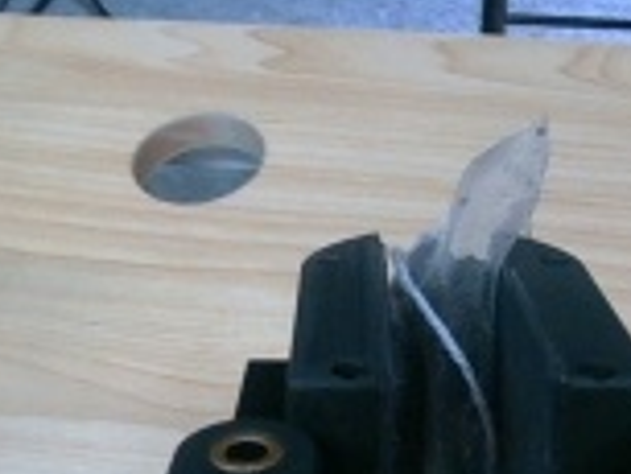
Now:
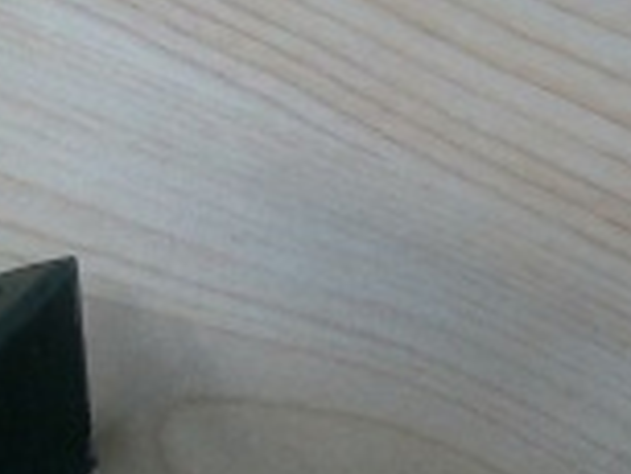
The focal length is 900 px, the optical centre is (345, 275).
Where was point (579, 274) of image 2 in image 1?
out of view
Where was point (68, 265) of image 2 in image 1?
on the gripper
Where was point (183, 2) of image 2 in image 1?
out of view
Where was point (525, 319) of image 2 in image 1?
out of view
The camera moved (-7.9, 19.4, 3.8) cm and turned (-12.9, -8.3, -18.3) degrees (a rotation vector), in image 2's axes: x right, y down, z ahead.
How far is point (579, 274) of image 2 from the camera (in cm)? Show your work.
Match in image 1: out of view, so can't triangulate
Depth ≈ 11.3 cm
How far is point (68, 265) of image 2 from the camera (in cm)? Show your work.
Match in image 1: it moves with the camera, so can't triangulate
Depth ≈ 9.0 cm
